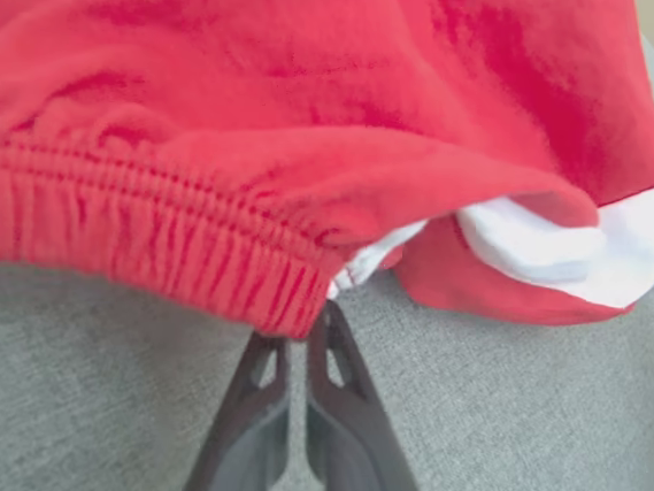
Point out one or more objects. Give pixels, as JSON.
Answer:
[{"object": "elastic waistband", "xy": [74, 216]}]

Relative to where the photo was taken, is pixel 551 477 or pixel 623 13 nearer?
pixel 623 13

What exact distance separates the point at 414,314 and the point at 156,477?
0.09 m

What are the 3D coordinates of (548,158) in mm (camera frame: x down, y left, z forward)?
(-26, -65, 171)

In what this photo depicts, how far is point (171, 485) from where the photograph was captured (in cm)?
11.2

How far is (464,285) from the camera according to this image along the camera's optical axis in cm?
15.6

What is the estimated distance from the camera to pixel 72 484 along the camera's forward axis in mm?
101

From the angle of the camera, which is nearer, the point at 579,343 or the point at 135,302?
the point at 135,302

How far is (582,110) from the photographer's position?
16.5 cm

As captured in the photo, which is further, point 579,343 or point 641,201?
point 579,343

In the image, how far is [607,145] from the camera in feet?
0.55

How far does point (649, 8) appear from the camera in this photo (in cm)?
115.3

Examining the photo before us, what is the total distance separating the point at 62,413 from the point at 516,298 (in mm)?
118

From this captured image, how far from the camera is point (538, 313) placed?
166 millimetres

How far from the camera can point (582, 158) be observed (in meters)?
0.17

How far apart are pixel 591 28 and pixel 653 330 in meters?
0.16

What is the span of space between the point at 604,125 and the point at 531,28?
35 mm

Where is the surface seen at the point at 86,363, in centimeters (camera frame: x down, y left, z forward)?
(2.4, 4.8, 11.1)
